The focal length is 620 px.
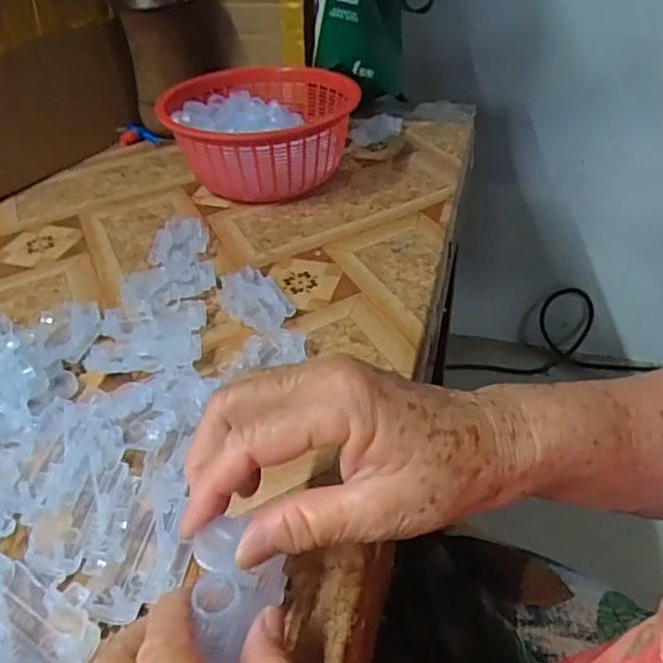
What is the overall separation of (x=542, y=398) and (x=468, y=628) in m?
0.26

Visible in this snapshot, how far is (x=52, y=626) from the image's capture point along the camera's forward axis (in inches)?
10.77

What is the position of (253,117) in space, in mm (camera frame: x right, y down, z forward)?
(-83, -229, 663)

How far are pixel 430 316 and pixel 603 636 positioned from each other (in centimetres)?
24.7

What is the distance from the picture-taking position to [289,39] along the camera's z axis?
0.85 metres

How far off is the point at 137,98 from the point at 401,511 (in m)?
0.67

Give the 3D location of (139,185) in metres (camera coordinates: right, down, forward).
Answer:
(-0.204, -0.156, 0.660)

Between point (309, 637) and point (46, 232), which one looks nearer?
point (309, 637)

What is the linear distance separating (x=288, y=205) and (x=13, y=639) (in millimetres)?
432

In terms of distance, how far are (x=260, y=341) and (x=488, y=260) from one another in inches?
54.10

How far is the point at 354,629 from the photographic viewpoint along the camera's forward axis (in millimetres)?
273

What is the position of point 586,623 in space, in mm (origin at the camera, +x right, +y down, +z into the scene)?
(177, 203, 430)

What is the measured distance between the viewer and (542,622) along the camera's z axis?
1.428ft

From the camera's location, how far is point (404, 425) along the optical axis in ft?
0.77

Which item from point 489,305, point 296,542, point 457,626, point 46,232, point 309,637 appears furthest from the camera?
point 489,305

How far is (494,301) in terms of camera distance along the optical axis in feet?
5.62

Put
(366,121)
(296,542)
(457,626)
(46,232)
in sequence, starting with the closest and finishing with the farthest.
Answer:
1. (296,542)
2. (457,626)
3. (46,232)
4. (366,121)

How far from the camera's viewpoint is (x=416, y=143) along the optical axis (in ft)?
2.39

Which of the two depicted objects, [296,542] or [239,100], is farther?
[239,100]

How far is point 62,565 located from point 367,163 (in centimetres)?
52.8

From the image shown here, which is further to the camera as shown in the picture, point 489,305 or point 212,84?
point 489,305

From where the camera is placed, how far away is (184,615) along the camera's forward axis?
228 mm

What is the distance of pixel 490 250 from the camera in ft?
5.52
